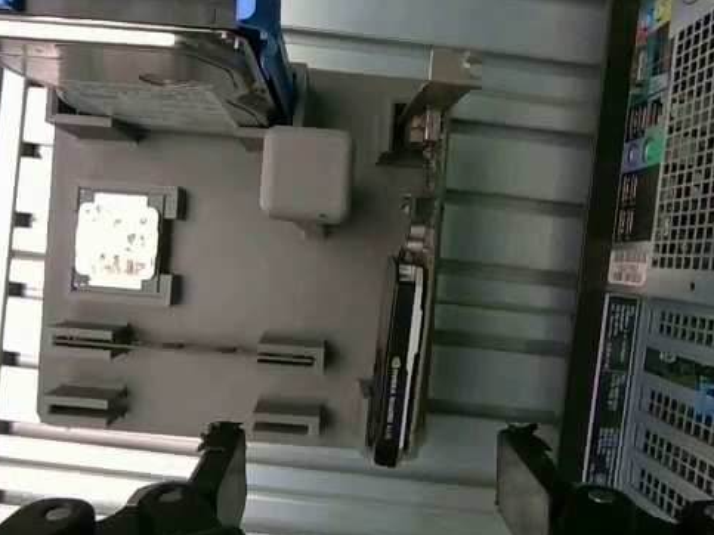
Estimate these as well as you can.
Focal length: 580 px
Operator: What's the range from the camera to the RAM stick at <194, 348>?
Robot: 31 centimetres
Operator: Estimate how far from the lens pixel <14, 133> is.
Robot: 32 centimetres
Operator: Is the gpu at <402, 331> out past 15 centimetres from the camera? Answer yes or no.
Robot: Yes
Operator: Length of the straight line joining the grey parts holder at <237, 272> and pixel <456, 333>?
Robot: 13 centimetres
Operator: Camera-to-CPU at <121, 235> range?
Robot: 30 centimetres
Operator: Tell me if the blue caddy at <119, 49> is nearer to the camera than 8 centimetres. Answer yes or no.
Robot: No
